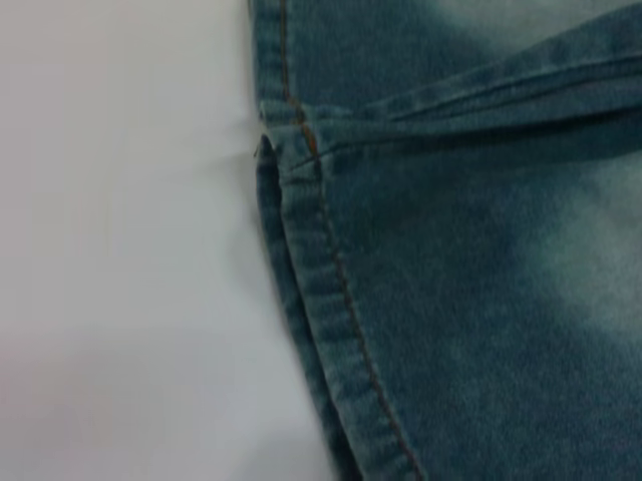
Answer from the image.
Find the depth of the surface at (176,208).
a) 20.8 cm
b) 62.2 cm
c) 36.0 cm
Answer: a
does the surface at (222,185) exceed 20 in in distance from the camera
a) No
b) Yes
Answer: a
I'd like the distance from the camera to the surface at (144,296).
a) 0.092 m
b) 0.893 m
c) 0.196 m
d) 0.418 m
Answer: c
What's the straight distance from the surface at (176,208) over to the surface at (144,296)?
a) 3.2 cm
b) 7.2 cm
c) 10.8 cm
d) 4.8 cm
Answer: a
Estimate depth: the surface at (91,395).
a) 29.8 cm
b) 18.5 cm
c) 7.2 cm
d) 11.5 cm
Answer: b
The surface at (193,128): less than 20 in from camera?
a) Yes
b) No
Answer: a
